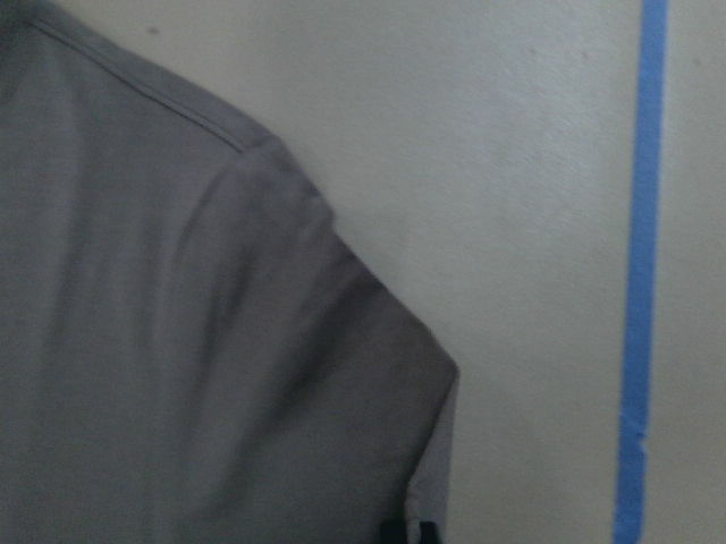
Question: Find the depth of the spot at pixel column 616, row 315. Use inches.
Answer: 7.8 inches

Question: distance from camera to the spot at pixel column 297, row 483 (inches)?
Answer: 7.8 inches

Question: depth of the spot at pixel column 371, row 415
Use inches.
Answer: 7.9 inches

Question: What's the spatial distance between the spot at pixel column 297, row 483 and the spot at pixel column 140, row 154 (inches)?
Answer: 6.1 inches

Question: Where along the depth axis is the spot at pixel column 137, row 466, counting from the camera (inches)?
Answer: 8.1 inches

